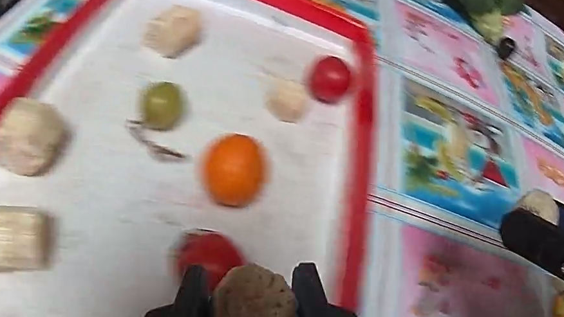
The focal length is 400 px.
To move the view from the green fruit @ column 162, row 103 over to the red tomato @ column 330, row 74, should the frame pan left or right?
Right
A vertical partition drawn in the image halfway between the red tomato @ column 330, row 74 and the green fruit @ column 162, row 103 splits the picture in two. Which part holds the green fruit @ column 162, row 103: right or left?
Left
